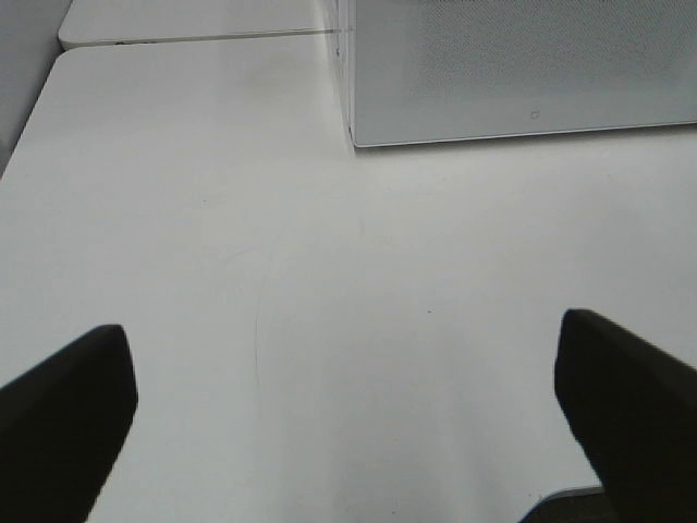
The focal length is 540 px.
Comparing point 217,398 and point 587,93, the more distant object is point 587,93.
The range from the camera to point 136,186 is 19.7 in.
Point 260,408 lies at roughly 14.1 in from the camera.
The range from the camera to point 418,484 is 12.9 in.
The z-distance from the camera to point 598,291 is 16.4 in.
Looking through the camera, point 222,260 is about 17.4 in away.
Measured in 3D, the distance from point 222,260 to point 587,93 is 14.0 in.
